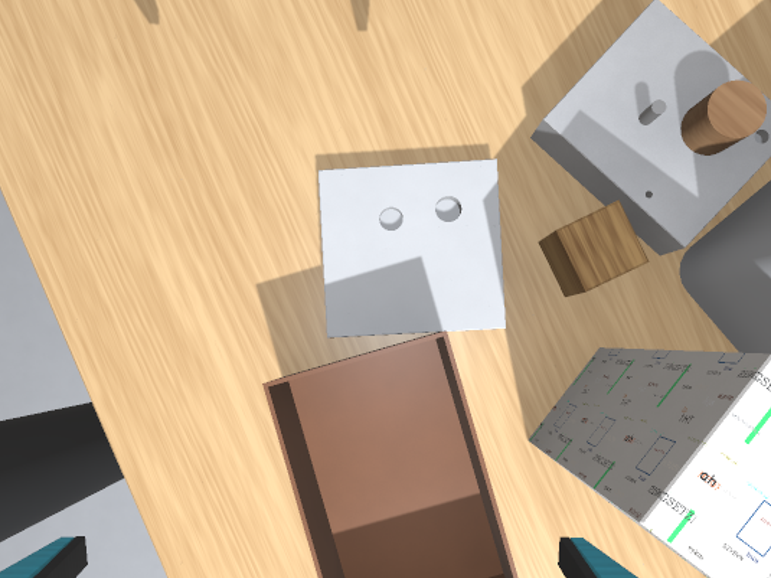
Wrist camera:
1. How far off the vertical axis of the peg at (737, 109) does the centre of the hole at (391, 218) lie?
18.2 centimeters
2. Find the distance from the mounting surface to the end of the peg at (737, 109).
2.5 centimeters
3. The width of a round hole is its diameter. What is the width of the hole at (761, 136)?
0.8 centimeters
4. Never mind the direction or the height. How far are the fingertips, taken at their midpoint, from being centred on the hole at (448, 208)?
13.3 centimeters
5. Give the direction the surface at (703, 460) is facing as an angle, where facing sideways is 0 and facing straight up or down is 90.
89 degrees
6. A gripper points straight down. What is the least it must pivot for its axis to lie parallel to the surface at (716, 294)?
0 degrees
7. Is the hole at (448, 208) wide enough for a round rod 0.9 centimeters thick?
yep
